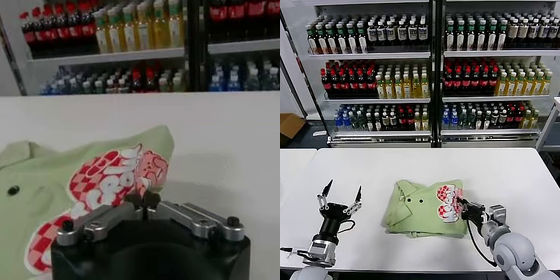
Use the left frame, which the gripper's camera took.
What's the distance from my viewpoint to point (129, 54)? 120.7 centimeters
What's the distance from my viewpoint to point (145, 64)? 144.4 centimeters
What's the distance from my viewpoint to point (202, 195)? 28.5 centimeters
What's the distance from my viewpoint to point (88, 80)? 143.0 centimeters
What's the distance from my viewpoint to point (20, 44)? 203.8 centimeters
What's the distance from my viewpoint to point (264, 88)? 113.4 centimeters
